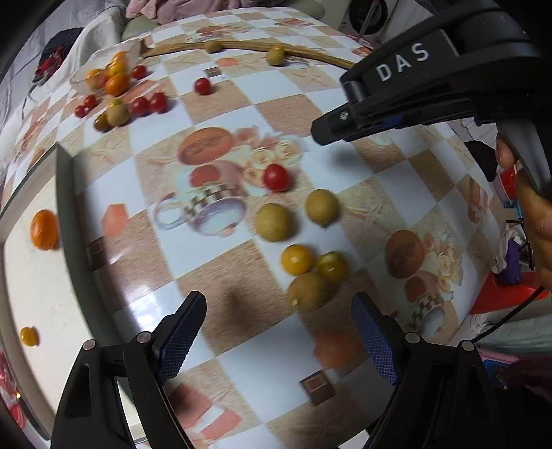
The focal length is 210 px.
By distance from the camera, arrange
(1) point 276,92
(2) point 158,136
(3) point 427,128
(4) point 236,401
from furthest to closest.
(3) point 427,128, (1) point 276,92, (2) point 158,136, (4) point 236,401

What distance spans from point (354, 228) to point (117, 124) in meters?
0.268

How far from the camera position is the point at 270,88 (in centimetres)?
20.6

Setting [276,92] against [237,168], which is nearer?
[237,168]

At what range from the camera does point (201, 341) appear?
0.130 metres

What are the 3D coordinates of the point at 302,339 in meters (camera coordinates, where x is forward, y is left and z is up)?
(0.139, -0.018, -0.074)

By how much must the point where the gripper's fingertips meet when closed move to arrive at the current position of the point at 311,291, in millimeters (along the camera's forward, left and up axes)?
(2, -22, -1)

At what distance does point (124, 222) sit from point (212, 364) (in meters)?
0.131

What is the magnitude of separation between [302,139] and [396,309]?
0.175 m

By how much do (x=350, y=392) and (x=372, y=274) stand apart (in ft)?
0.324

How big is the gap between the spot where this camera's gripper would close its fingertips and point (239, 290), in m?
0.030

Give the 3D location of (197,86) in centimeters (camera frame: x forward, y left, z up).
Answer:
(17.8, 8.7, 16.3)

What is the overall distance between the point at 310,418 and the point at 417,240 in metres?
0.183

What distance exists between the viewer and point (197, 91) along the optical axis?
0.183 metres

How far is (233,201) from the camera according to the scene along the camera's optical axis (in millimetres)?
161

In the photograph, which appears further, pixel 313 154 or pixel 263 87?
pixel 263 87

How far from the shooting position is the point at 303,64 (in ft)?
0.768

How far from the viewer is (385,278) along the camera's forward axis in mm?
160

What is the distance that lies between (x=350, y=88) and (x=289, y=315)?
138 mm

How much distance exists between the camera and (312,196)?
15.2 centimetres

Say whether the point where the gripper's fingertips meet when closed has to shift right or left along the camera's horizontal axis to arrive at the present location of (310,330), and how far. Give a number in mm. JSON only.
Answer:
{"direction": "right", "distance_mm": 24}

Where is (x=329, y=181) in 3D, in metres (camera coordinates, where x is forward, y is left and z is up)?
(0.179, -0.046, 0.048)

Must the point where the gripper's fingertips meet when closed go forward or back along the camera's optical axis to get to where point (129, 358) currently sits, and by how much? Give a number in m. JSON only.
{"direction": "back", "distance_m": 0.079}

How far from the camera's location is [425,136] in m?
0.228

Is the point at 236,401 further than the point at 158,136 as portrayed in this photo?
No

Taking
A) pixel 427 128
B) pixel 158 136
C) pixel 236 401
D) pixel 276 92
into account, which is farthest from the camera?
pixel 427 128

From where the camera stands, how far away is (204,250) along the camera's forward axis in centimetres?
14.8
